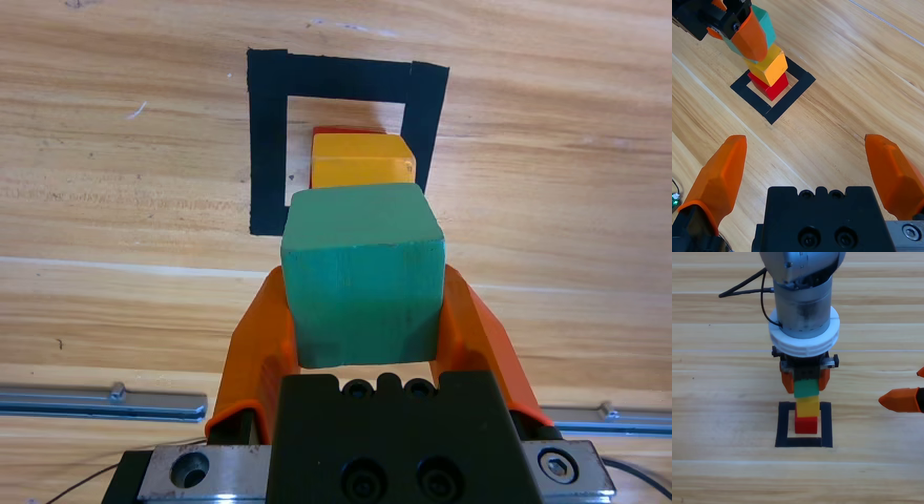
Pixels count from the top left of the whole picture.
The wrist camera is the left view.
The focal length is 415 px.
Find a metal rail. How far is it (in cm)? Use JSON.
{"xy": [106, 399], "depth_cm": 30.7}
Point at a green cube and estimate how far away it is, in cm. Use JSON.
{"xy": [362, 279], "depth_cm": 10.7}
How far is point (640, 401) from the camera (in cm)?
33.9
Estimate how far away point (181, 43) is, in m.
0.20
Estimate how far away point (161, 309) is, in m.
0.28
